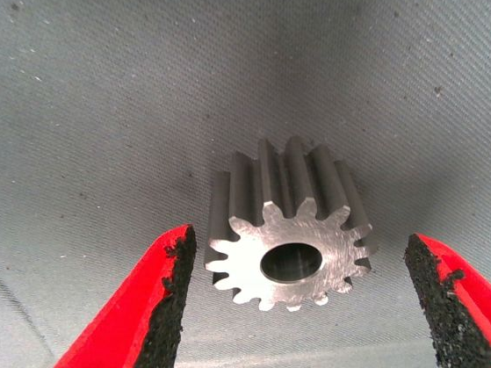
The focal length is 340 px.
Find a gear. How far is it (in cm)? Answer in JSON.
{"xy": [291, 227], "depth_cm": 7.5}
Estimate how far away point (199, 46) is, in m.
0.07
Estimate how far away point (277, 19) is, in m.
0.07
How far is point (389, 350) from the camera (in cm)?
16.5
